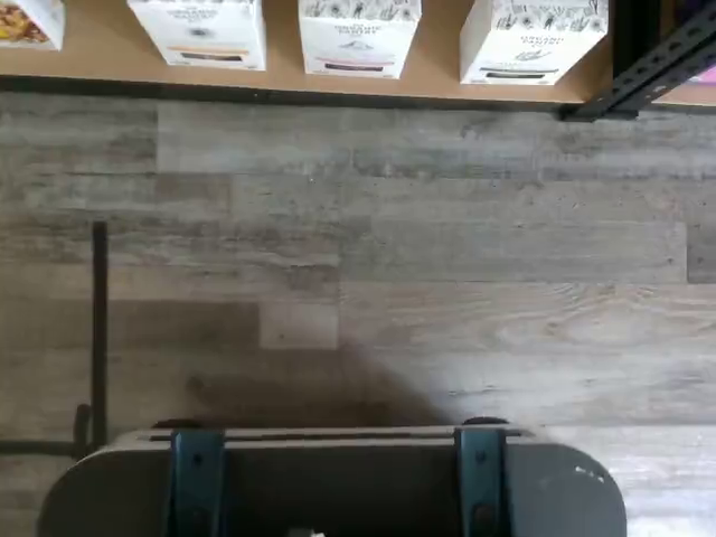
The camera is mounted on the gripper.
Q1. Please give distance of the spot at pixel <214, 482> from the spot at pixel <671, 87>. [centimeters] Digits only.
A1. 67.8

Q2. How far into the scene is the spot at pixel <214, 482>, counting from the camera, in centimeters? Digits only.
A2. 53.0

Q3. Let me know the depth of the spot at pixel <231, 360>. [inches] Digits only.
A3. 35.7

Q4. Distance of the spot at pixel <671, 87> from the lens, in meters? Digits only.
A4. 0.809

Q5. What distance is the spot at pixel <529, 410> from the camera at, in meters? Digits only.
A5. 0.930

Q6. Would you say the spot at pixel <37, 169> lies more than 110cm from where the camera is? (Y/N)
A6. N

